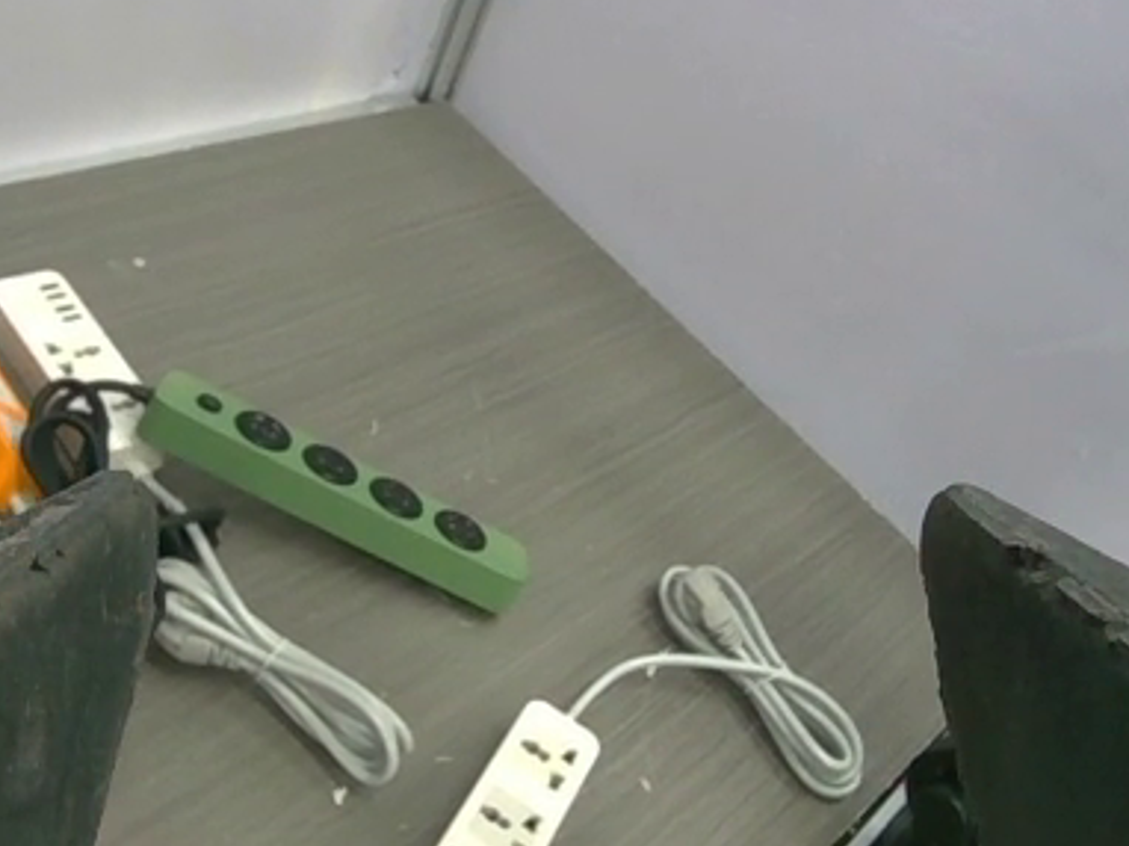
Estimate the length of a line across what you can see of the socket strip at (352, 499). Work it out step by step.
True span ≈ 24.2 cm
Edges: (152, 401), (520, 582)
Span in the image = √((520 - 152)² + (582 - 401)²) = 410 px
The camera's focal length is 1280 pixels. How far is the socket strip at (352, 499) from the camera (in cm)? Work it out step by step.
Depth = focal length · true span / span in the image = 1280 · 24.2 / 410 = 75.6 cm
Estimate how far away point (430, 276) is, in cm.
102.0
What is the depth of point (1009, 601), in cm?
11.7
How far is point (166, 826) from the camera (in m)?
0.63
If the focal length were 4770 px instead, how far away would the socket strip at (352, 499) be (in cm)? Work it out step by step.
Depth = focal length · true span / span in the image = 4770 · 24.2 / 410 = 281.5 cm
